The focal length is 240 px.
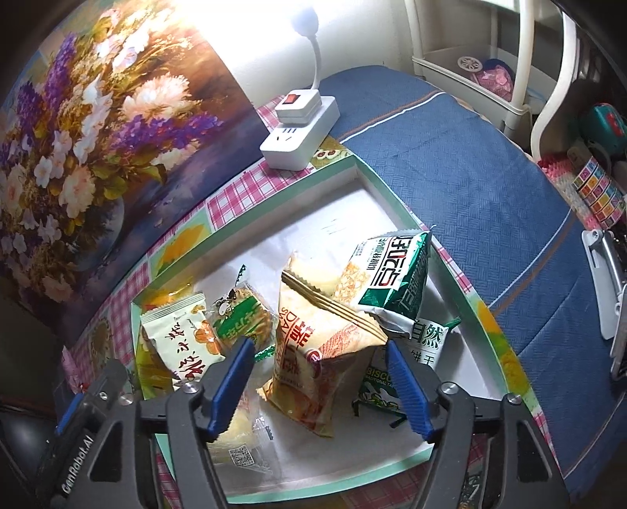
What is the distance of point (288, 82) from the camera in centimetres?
29.6

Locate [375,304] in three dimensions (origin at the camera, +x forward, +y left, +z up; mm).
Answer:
(122, -30, -15)

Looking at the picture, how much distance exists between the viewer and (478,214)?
0.171 meters

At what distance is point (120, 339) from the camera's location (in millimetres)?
256

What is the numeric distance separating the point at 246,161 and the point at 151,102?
0.477ft

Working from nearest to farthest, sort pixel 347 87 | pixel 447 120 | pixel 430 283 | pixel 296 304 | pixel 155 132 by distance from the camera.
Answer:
pixel 296 304, pixel 430 283, pixel 155 132, pixel 447 120, pixel 347 87

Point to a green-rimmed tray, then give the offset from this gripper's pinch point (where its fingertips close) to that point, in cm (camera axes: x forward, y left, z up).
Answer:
(490, 325), offset (1.3, -12.8, -0.1)

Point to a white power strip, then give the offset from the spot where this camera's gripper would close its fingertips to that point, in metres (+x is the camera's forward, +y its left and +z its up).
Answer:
(302, 133), offset (0.089, 0.016, 0.183)

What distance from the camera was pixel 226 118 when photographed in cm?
21.5

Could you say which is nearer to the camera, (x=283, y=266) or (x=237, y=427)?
(x=237, y=427)

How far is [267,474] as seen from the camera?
0.150m

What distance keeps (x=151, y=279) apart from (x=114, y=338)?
130 mm

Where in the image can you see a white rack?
(490, 51)

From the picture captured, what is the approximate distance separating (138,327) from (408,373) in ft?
0.900

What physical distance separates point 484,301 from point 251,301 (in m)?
0.180

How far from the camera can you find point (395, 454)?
0.132 m

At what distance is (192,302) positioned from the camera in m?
0.191

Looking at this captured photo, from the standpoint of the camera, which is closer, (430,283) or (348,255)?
(430,283)

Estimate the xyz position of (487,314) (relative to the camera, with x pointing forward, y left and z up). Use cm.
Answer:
(14.6, -12.8, -2.9)

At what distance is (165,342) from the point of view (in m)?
0.165
